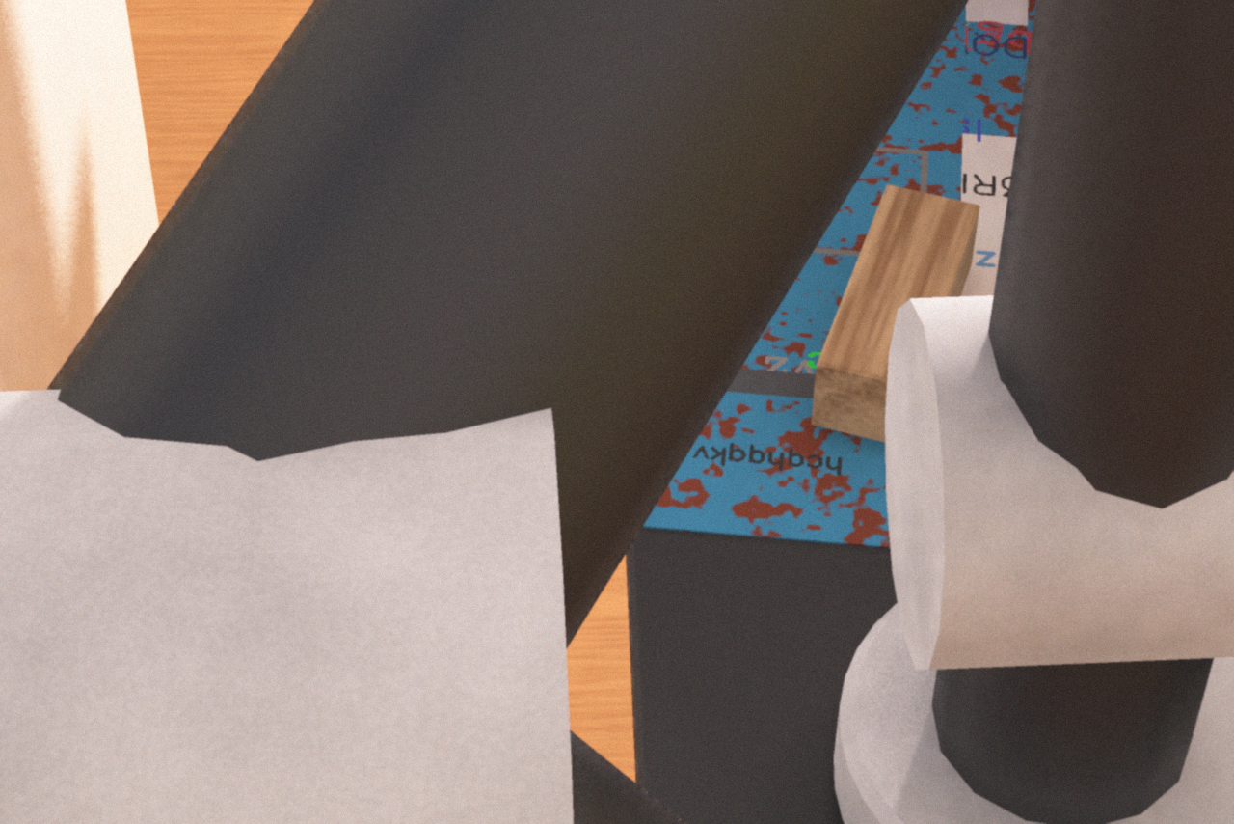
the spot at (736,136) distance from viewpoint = 38 centimetres
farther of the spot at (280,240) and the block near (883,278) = The block near (883,278)
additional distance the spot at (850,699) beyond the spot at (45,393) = 51 centimetres
